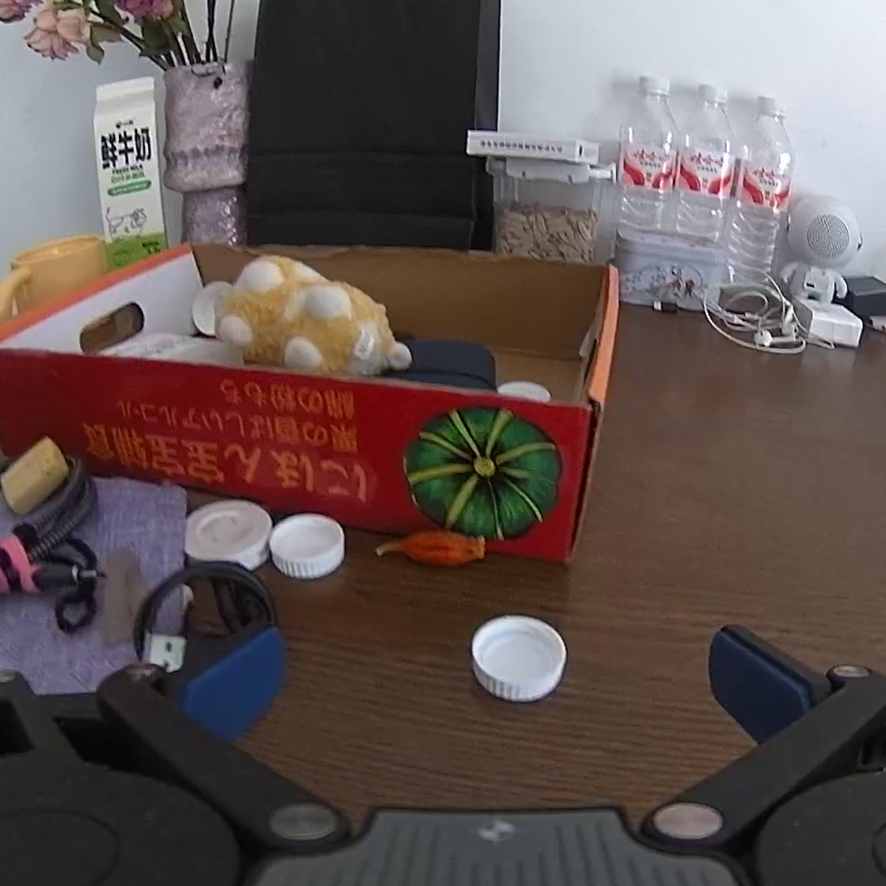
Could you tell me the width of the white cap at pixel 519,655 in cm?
3 cm

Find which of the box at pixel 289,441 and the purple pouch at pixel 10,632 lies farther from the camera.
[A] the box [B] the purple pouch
A

